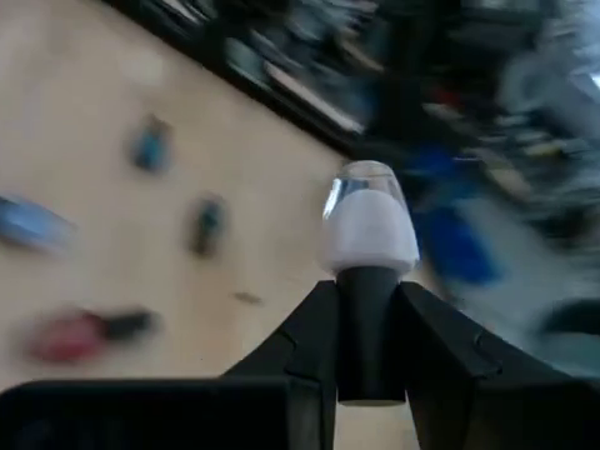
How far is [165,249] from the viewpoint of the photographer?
0.975ft

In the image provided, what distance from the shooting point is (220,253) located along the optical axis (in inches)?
12.96

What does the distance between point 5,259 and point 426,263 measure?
49.4cm

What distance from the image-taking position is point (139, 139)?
0.359m

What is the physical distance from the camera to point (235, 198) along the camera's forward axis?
1.291 feet

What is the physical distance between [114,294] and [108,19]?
0.364 metres

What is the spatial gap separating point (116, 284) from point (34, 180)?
0.287 ft

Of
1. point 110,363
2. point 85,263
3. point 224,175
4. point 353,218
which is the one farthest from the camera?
point 224,175

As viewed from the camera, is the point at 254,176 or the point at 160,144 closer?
the point at 160,144

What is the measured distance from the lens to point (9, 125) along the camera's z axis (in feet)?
0.930

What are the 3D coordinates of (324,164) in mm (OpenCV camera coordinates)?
(36, -88, 583)

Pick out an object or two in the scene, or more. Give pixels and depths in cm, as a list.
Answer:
- pale pink nail polish bottle [368,224]: 10.4 cm

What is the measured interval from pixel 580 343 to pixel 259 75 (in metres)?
0.497

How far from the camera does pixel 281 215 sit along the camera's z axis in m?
0.423

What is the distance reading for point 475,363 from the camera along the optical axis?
61mm

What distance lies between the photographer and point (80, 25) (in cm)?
42.1

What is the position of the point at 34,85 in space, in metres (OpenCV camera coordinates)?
(-0.205, -0.108, 0.323)
